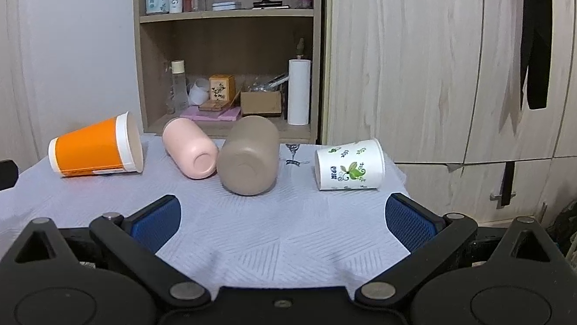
(1) Knock the paper cup at (108, 146) into the brown cup at (248, 156): which way does the brown cup at (248, 156) go on camera, left or right?
Solution: right
(2) If you ran np.flipud on the photo, which side would the pink cup at (190, 148) appear on, right or left?
Solution: left
(3) To slide the paper cup at (108, 146) horizontally in the image until it touches the brown cup at (248, 156), which way does the paper cup at (108, 146) move, left or right?
Solution: right
